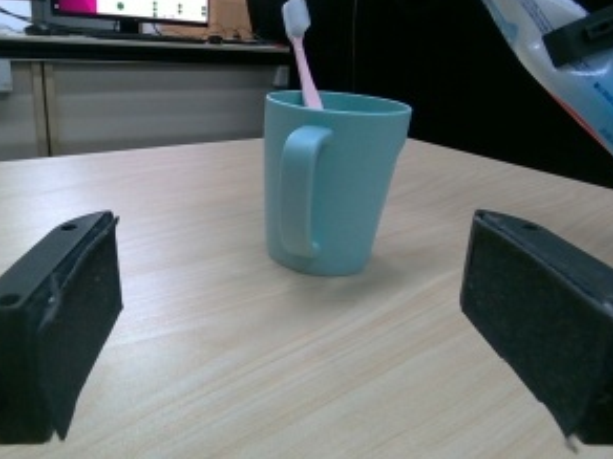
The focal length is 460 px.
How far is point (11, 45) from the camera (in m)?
1.099
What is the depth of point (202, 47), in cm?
128.5
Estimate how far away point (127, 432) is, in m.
0.162
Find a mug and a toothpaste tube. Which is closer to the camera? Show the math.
Mug: at (332, 147), depth ≈ 23.8 cm
Toothpaste tube: at (599, 86), depth ≈ 27.8 cm
Depths: 23.8 < 27.8
Answer: mug
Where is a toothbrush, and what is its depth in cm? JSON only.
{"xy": [297, 17], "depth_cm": 30.8}
